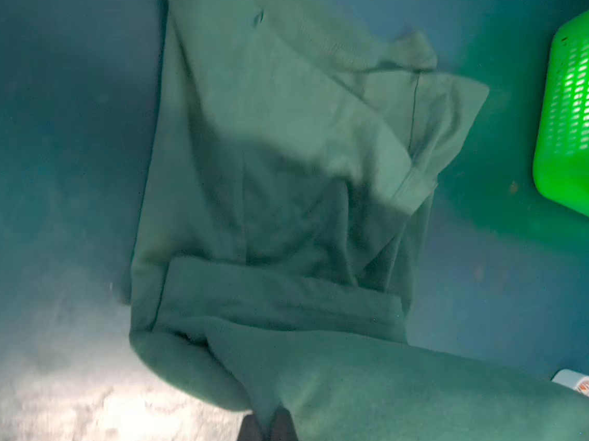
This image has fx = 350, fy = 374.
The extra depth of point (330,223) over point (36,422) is 0.084 meters.
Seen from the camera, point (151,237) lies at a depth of 0.216 meters.
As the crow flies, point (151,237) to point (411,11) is 0.292 meters.
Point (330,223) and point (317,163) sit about 0.045 meters from each other.
